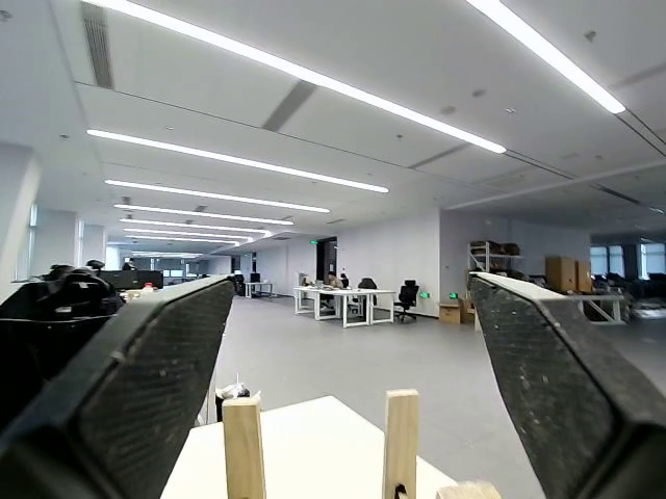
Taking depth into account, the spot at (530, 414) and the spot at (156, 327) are 8.0 centimeters apart.
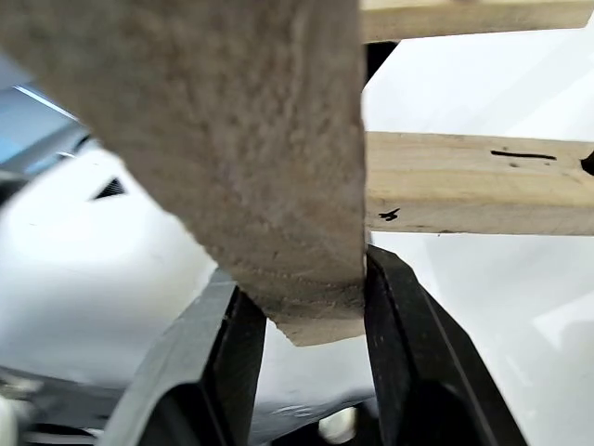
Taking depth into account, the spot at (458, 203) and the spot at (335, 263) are 4.4 centimeters apart.
